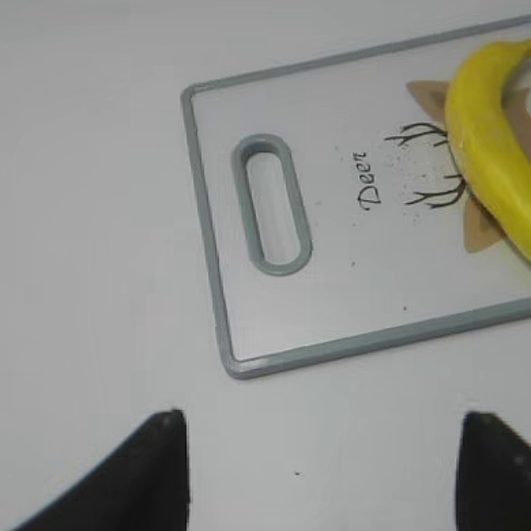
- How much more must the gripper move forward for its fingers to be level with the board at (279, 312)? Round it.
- 0.27 m.
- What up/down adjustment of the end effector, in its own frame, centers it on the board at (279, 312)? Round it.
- The gripper should go 0.08 m down.
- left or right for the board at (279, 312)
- Going by the photo, left.
